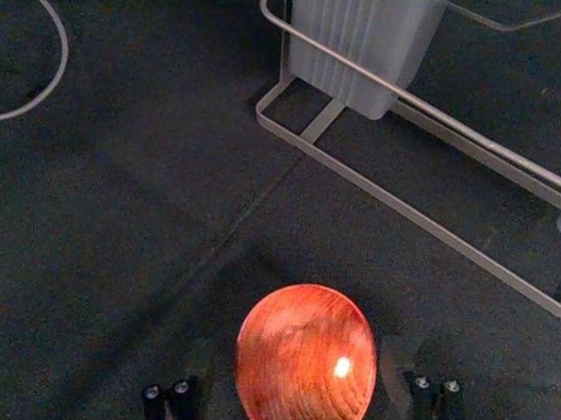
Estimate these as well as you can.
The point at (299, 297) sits 18.5 cm from the camera.
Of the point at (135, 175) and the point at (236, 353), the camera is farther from the point at (135, 175).
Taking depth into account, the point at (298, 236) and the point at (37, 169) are 15.9 cm apart.
